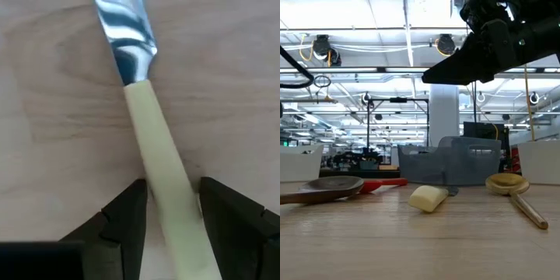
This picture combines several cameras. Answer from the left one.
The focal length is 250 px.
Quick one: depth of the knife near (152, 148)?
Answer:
Roughly 10.2 centimeters.
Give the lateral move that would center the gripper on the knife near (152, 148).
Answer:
For the knife near (152, 148): 0.8 centimeters left.
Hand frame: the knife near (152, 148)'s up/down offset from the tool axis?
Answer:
1.8 centimeters up in the wrist view.
